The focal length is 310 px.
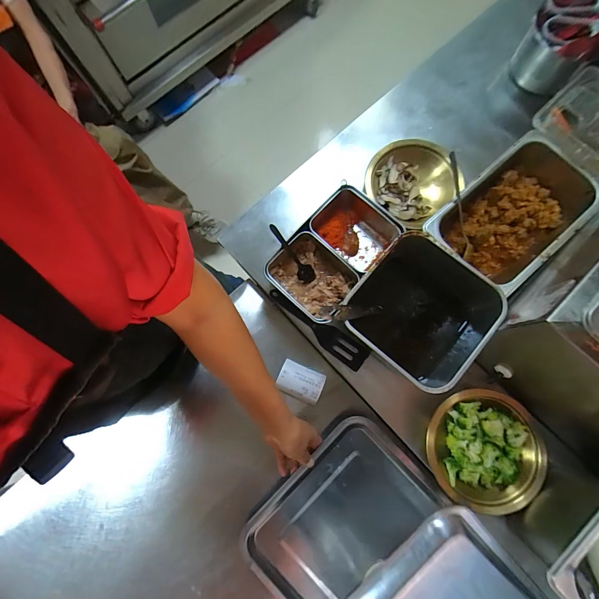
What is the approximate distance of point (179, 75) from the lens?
5.632 feet

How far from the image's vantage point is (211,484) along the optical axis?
0.54 metres

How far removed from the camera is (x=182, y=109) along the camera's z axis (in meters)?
1.57

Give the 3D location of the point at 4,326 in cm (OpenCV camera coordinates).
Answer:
(-17.6, 1.6, 18.5)

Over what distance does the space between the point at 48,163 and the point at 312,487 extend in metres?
0.55

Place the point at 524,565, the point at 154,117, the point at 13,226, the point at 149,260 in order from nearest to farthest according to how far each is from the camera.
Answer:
1. the point at 13,226
2. the point at 149,260
3. the point at 524,565
4. the point at 154,117

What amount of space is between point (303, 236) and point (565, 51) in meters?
0.57

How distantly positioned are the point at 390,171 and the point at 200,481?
2.134ft

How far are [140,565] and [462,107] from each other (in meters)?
1.04

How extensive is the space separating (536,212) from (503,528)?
51.1 centimetres

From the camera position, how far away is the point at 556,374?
0.49m

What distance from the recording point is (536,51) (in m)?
0.60

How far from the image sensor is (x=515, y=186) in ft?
1.73

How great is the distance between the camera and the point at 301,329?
0.56 metres

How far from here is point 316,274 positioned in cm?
55.3

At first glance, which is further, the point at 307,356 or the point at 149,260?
the point at 307,356

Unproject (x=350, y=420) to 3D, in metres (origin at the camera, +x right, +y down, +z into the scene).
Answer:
(0.085, 0.201, 0.515)

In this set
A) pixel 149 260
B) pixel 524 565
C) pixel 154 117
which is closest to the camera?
pixel 149 260

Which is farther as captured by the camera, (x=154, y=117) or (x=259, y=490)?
(x=154, y=117)

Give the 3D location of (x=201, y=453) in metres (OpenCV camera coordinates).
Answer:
(-0.173, 0.273, 0.549)

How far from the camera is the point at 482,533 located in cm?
34.2

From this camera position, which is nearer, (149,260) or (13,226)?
(13,226)

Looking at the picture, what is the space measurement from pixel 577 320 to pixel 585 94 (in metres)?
0.45
